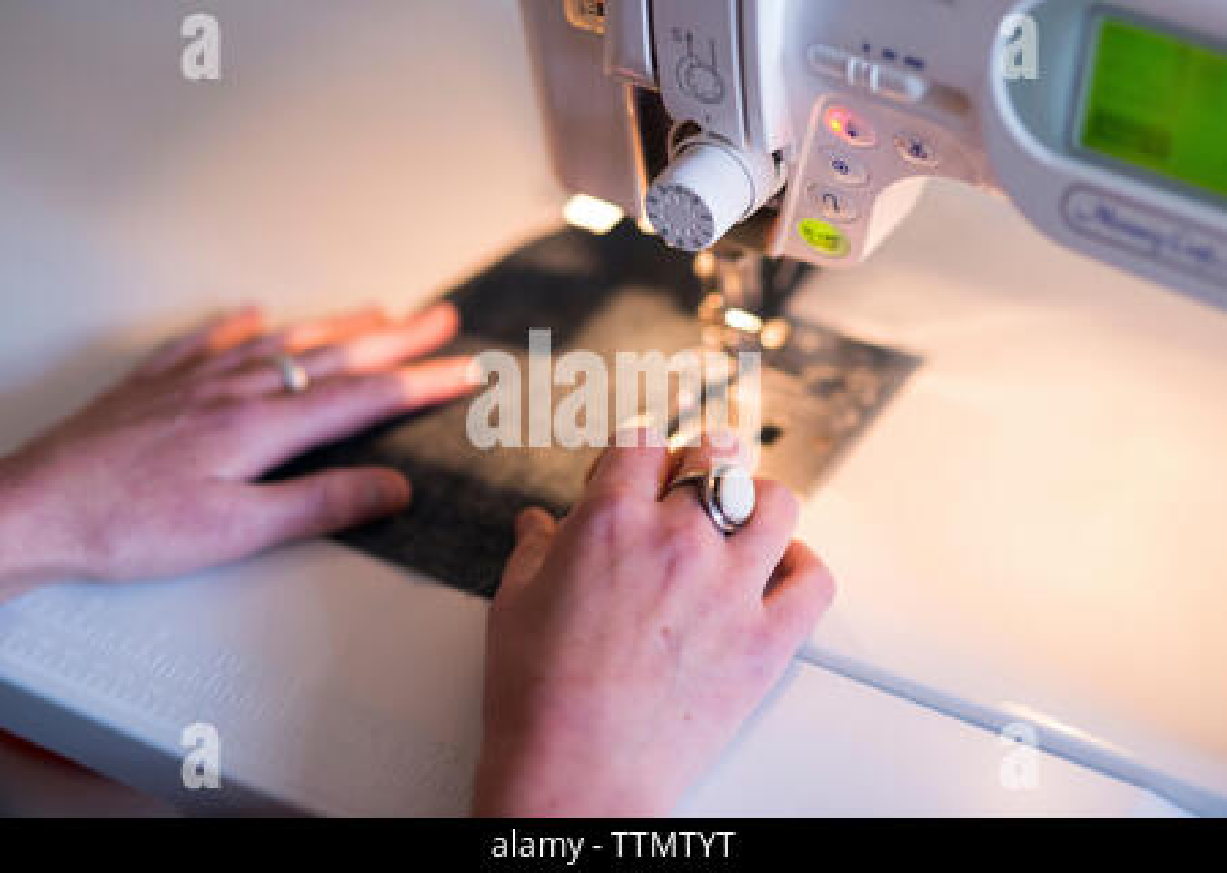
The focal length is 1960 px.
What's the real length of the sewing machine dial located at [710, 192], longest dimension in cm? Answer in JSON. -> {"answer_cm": 3.0}
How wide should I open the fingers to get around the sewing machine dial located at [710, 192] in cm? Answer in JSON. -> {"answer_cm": 2.1}
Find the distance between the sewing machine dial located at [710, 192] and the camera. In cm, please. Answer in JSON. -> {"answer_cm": 43.0}
